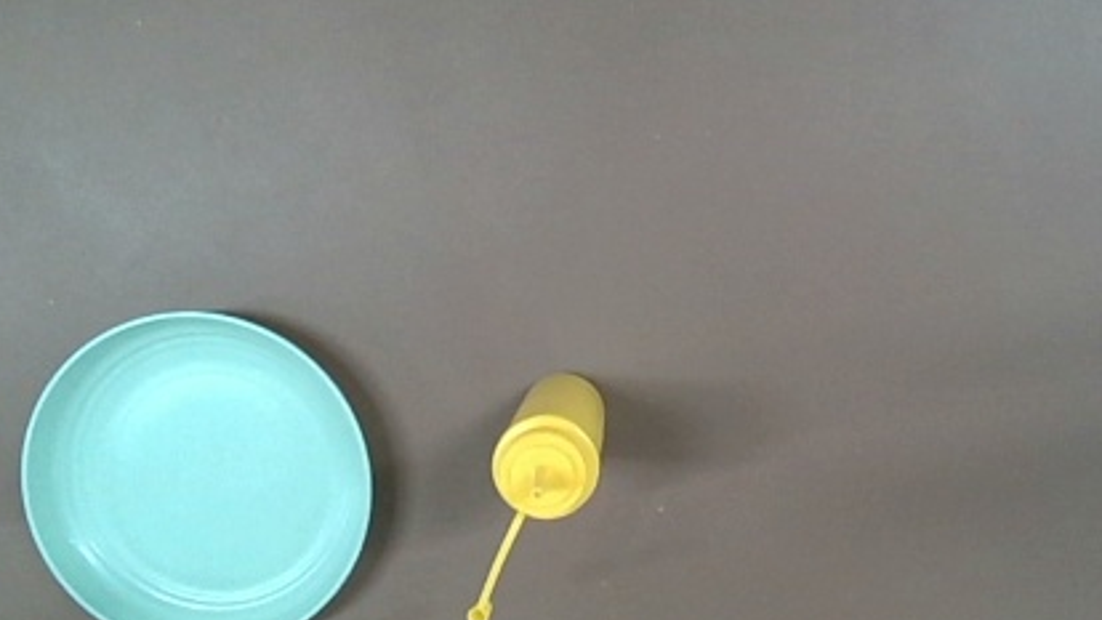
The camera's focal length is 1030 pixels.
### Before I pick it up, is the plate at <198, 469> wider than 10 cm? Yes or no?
Yes.

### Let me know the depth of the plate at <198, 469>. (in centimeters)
59.7

